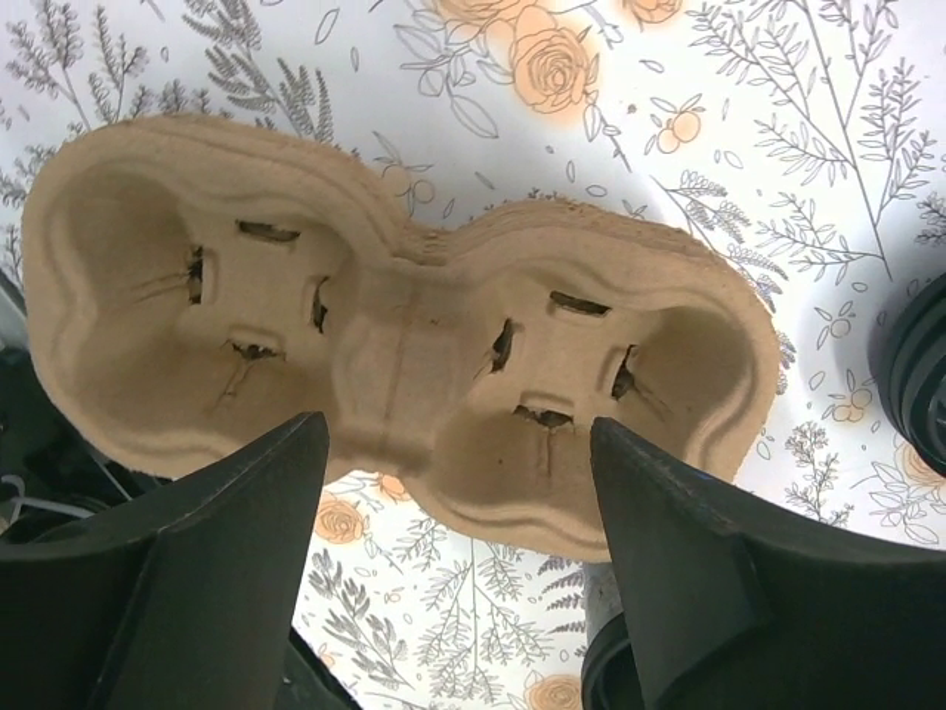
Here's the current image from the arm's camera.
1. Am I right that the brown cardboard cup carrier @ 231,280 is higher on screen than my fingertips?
yes
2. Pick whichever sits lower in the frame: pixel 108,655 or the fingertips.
pixel 108,655
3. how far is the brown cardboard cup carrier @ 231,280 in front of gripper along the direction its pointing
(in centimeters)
6.7
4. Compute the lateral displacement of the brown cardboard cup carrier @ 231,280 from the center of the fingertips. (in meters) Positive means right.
-0.079
